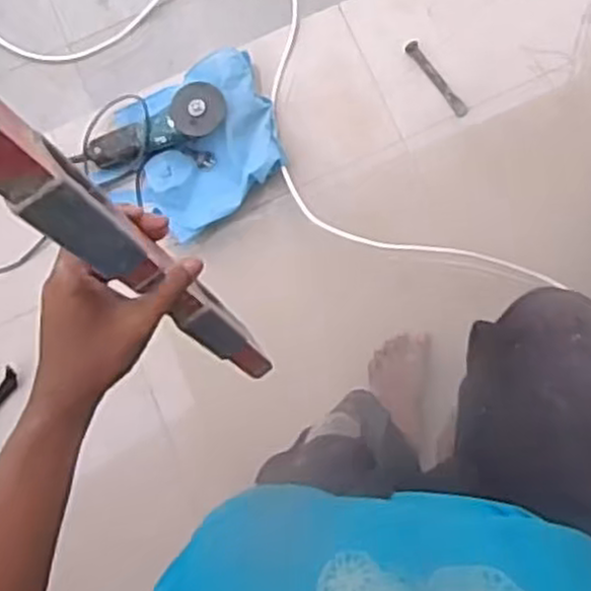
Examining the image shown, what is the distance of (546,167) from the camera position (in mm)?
1287

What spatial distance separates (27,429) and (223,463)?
898mm

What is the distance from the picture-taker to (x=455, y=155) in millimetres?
1313

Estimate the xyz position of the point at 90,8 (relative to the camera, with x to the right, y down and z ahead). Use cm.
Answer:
(-41.8, -59.0, 147.2)

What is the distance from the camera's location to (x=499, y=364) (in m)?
0.756

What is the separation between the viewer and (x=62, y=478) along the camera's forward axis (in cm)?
50.0

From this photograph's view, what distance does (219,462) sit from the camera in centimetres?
137.0

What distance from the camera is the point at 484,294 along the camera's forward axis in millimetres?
1289

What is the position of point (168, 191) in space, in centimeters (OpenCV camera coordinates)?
(-22.2, -19.6, 134.5)

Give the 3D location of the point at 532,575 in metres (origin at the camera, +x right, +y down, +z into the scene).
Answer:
(0.124, 0.138, 0.403)

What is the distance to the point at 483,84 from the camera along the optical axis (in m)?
1.278

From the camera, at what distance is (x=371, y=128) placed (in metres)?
1.342

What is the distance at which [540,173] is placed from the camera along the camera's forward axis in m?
1.290
